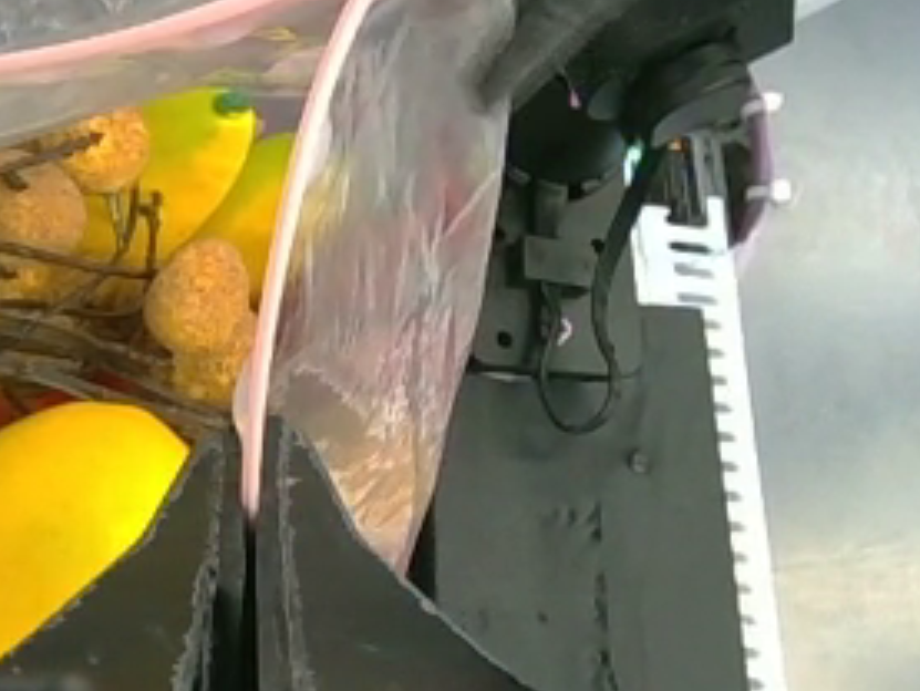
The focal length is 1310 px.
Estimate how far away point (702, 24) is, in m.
0.36
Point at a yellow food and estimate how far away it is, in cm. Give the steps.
Pixel: (200, 290)
Edge pixels: (195, 240), (195, 350)
Size in pixels = 350 - 240 = 110 px
True size: about 2.2 cm
Depth = focal length * true size / size in pixels = 1310 * 2.2 / 110 = 26.2 cm
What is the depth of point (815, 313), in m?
0.51
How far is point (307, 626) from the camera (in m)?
0.09
